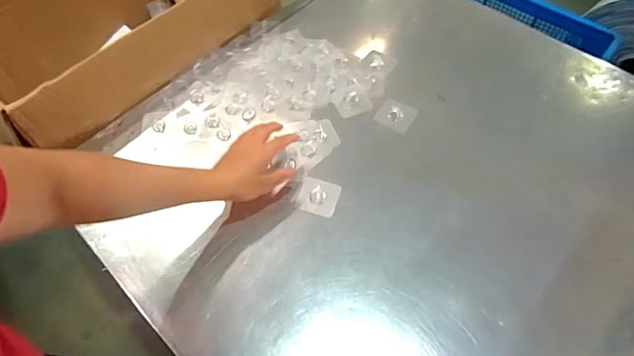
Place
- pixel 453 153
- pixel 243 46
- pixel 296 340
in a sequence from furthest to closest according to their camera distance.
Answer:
pixel 243 46 > pixel 453 153 > pixel 296 340

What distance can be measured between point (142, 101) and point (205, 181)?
0.994 feet

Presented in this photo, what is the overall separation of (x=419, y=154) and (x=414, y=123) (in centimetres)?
5.9

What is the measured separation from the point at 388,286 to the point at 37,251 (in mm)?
1324

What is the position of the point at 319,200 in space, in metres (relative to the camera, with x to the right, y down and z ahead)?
(0.004, 0.032, 0.630)

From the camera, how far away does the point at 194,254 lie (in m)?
0.590

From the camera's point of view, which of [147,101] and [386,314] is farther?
[147,101]

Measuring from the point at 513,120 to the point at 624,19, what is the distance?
990mm

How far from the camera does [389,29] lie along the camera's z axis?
0.909 meters

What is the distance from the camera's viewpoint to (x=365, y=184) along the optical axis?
0.651 metres

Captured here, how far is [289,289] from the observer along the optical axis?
0.566 metres

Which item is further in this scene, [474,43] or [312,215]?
[474,43]

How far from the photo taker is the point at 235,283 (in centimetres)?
56.8

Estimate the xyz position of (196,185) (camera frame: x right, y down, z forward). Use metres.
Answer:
(-0.145, 0.009, 0.520)

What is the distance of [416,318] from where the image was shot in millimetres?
555

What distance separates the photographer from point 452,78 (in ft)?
2.899

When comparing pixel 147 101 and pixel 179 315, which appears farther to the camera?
pixel 147 101

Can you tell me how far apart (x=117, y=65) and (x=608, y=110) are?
81.1cm

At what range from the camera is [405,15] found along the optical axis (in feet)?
2.980

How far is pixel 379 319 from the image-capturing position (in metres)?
0.552

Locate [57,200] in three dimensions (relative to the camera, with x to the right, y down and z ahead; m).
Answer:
(-0.231, 0.020, 0.377)

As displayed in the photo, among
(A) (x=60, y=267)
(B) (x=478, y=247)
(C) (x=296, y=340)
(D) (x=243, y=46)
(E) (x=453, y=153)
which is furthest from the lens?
(A) (x=60, y=267)

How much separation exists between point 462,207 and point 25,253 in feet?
4.618
